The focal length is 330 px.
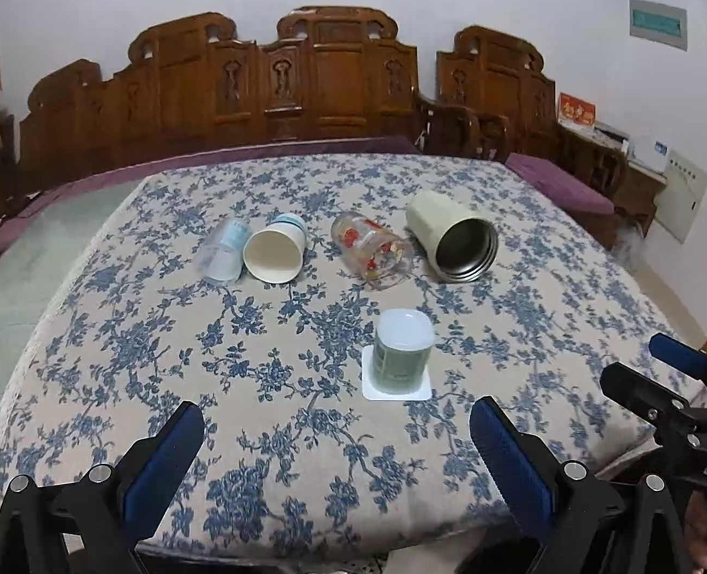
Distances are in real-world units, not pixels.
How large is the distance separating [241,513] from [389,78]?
1.56 metres

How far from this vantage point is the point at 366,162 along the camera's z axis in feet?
2.51

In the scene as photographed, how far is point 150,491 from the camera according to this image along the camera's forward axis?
0.209 feet

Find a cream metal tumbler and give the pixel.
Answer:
(452, 242)

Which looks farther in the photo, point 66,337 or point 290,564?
point 66,337

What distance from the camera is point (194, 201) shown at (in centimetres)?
58.3

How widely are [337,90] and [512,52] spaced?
93.5cm

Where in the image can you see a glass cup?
[374, 250]

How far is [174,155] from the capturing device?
4.157 ft

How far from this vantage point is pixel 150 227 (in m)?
0.51

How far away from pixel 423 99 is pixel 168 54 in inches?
45.23

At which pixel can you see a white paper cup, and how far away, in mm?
(277, 255), 378 mm

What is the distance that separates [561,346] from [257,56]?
1498 mm

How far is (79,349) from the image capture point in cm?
28.6

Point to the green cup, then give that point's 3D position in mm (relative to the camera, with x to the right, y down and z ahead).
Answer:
[402,358], at (38, 55, 251)

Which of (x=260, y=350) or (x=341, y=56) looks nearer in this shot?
(x=260, y=350)

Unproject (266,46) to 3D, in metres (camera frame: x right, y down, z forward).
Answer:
(-0.360, -1.056, 1.132)

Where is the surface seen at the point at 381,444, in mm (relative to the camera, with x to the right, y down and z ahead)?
(24, 125, 244)

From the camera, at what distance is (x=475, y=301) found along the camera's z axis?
38.8cm

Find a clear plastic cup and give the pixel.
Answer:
[225,252]

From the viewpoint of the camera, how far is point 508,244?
49.9 centimetres
